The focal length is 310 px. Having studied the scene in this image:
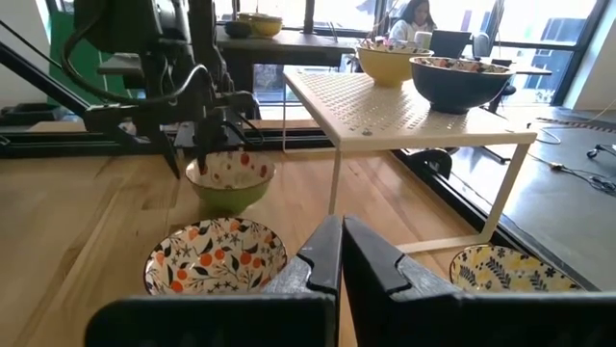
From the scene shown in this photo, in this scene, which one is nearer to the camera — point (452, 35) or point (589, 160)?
point (452, 35)

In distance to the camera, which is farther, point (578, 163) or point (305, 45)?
point (578, 163)

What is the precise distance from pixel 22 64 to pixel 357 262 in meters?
0.625

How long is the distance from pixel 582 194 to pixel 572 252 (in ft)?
2.885

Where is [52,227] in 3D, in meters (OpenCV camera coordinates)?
(-0.318, 0.065, 0.375)

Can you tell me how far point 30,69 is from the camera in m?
0.472

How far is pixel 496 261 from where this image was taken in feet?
1.034

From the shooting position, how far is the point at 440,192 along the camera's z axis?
20.17 inches

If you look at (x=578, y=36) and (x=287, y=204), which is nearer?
(x=287, y=204)

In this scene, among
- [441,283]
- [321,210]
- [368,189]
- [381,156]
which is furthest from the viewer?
[381,156]

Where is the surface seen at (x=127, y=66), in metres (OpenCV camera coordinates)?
(-0.543, -0.311, 0.901)

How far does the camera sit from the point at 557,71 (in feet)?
12.591

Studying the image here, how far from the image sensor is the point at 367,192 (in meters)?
0.507

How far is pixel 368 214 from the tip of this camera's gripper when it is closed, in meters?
0.351

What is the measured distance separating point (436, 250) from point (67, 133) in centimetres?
66.2

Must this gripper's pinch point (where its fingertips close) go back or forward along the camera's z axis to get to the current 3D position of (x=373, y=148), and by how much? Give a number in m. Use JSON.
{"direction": "forward", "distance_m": 0.185}

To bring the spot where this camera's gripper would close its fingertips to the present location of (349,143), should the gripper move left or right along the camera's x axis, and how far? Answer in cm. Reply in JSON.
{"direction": "right", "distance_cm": 2.2}

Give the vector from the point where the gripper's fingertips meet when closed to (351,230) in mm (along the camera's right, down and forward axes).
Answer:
(0, -2, -19)

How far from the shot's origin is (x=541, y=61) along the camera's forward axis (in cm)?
372.0

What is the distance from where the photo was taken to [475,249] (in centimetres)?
31.3

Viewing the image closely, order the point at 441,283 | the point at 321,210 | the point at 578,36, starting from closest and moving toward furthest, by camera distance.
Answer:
the point at 441,283 → the point at 321,210 → the point at 578,36

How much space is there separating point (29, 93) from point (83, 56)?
27.96 inches

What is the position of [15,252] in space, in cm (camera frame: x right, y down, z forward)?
(-32.5, 8.5, 33.7)

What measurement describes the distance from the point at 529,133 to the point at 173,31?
0.392 metres

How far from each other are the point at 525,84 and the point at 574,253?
2.834 m

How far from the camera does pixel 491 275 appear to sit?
0.316m

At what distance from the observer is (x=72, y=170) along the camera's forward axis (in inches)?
19.61
